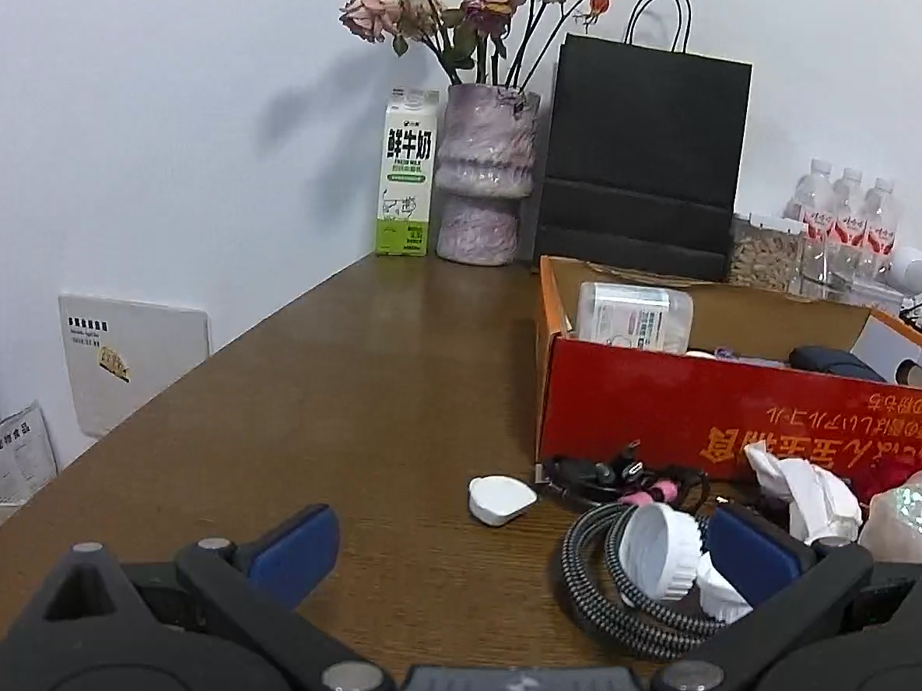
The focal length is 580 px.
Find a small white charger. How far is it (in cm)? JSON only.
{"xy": [499, 498], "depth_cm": 25.9}
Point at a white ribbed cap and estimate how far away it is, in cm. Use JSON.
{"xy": [657, 551], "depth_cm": 20.5}
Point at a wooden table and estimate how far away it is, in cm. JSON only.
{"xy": [374, 389], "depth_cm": 37.9}
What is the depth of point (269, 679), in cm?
5.5
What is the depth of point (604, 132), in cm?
71.1
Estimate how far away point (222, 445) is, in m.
0.29
